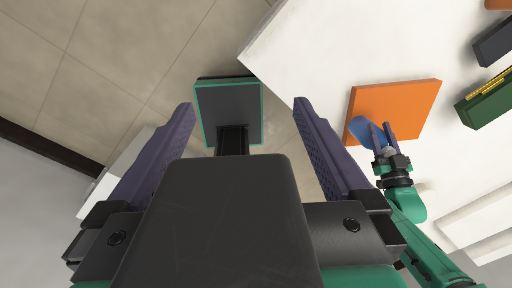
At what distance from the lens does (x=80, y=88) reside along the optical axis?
1316 millimetres

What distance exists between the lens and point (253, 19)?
46.40 inches

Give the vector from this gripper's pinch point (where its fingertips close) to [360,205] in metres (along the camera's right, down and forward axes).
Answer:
(0.043, 0.048, -0.103)

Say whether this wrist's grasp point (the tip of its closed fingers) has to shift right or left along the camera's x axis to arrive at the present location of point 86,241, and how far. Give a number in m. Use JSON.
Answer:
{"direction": "left", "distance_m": 0.045}

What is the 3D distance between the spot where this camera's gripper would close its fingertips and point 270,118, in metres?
1.388

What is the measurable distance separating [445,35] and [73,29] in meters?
1.720

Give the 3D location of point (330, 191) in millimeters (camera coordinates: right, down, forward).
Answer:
(34, 21, 90)

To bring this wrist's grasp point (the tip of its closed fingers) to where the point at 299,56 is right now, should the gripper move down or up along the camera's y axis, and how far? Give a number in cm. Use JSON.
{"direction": "up", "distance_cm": 23.2}

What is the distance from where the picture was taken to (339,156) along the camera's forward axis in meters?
0.098

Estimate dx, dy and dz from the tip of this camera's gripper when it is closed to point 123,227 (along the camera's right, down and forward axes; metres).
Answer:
(-0.030, 0.054, -0.106)

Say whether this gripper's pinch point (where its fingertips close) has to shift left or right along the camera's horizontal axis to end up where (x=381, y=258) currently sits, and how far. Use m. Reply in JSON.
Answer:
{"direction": "right", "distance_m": 0.041}

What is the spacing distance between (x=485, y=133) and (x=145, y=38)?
5.671 ft

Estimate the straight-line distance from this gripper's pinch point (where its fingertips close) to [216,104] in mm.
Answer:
1070

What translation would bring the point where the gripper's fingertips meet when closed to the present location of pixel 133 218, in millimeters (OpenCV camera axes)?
(-28, 52, -104)

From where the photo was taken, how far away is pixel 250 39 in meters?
0.591

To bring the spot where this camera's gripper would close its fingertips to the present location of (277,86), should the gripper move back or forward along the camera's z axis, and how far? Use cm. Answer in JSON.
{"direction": "forward", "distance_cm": 47.8}

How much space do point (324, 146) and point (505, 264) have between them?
12.332 feet

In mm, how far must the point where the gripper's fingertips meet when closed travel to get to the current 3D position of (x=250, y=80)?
1047

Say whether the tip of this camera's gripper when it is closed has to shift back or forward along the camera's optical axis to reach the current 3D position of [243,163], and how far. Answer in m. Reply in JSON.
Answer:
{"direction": "back", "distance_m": 0.118}

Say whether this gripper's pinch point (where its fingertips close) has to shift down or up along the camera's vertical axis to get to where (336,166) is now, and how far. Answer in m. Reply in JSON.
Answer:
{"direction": "down", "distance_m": 0.039}
